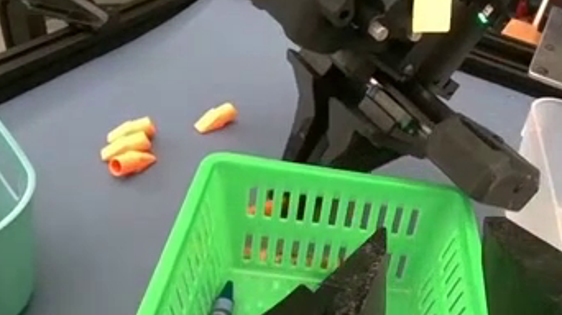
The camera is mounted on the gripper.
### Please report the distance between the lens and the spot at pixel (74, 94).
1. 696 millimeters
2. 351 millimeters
2. 351 millimeters

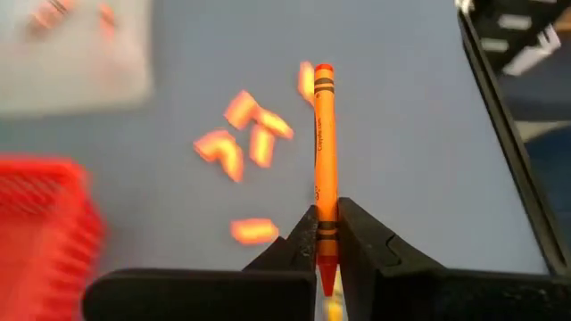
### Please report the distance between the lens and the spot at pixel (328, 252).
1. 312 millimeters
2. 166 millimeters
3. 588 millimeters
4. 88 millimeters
4. 88 millimeters

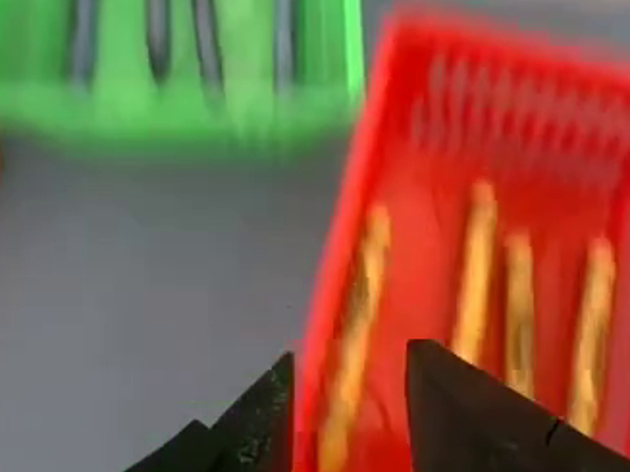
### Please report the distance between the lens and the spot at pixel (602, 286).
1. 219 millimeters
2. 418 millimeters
1. 219 millimeters

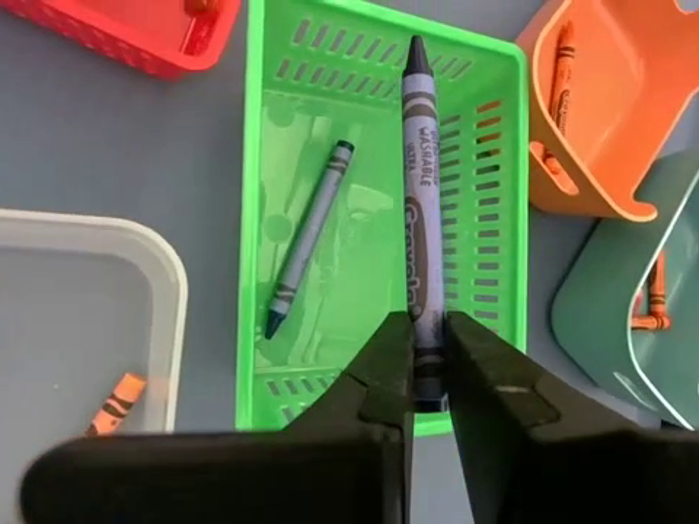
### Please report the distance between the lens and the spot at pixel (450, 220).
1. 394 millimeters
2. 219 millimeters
2. 219 millimeters

